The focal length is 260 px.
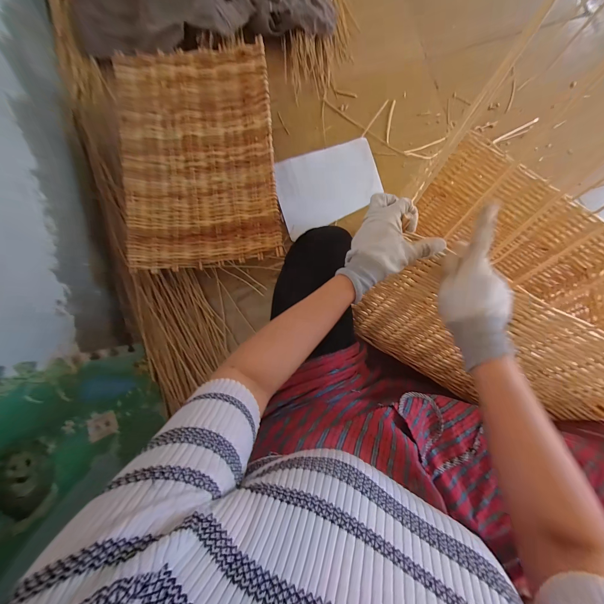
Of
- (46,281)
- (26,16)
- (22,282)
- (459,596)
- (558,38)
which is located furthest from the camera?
(558,38)

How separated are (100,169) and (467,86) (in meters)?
1.228

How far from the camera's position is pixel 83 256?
716 mm

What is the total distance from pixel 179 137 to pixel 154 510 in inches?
33.32

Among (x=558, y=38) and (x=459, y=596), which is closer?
(x=459, y=596)

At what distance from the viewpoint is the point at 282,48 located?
83.9 centimetres

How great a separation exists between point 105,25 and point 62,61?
17.5 centimetres

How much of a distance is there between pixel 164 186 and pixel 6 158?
0.954 feet

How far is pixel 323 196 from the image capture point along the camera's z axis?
0.866 m

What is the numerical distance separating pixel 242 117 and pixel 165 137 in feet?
0.717

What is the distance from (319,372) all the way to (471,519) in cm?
32.1

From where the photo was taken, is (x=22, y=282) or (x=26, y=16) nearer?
(x=22, y=282)

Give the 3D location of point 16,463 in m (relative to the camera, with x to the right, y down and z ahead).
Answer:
(-0.440, 0.249, 0.403)

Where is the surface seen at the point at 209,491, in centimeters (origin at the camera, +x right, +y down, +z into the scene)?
(-6.8, 13.9, 19.2)

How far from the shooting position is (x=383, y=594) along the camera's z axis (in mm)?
166

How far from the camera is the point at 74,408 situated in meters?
0.503

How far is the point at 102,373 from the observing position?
23.29 inches

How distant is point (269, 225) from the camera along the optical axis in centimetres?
70.8

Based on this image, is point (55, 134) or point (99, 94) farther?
point (99, 94)

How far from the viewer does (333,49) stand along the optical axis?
2.855 feet

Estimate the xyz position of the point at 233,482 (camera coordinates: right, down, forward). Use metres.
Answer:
(-0.058, 0.153, 0.221)

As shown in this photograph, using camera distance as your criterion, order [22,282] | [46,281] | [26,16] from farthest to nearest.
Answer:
[26,16], [46,281], [22,282]

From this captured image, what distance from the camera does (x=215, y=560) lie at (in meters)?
0.149
